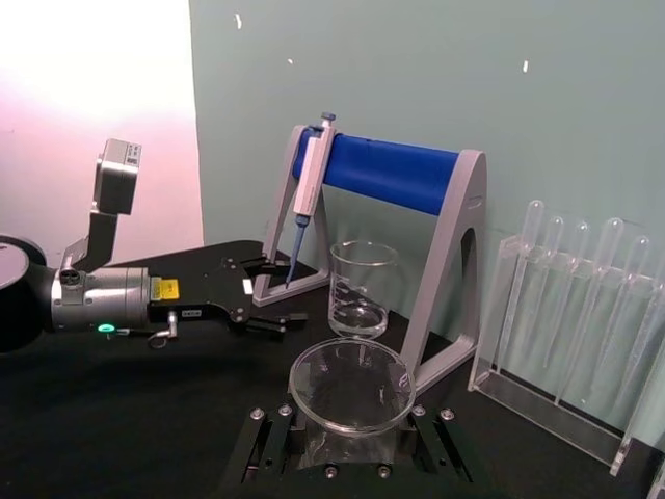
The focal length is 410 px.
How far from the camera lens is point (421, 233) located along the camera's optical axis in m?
0.597

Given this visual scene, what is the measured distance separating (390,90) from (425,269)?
0.943 feet

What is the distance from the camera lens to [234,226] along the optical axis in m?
1.022

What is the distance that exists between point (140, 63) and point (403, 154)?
767 millimetres

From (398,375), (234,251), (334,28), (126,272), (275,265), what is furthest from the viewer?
(234,251)

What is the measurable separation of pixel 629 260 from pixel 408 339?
22.0cm

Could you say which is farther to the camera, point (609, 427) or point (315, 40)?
point (315, 40)

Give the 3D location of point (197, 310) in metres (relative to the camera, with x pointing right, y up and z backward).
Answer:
(-0.127, -0.058, -0.391)

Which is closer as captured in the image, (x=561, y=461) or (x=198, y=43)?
(x=561, y=461)

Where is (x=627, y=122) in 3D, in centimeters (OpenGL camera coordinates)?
(28.0, 12.1, -38.2)

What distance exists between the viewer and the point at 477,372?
0.480 meters

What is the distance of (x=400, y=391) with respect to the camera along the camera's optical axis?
0.163m

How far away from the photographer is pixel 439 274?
0.428 meters

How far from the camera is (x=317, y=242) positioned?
28.22 inches

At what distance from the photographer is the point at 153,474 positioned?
1.167ft

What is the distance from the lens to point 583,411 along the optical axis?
459 mm

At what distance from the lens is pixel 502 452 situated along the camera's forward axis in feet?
1.311

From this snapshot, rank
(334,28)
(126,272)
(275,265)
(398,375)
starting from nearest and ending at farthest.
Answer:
(398,375) → (126,272) → (275,265) → (334,28)

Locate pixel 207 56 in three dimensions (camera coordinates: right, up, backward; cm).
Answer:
(-28.8, 45.2, -95.2)

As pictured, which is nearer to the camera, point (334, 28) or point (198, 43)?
point (334, 28)

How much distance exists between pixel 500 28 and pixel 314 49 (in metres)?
0.327

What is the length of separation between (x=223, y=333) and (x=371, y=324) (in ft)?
0.674

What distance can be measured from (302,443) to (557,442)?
37.9 cm
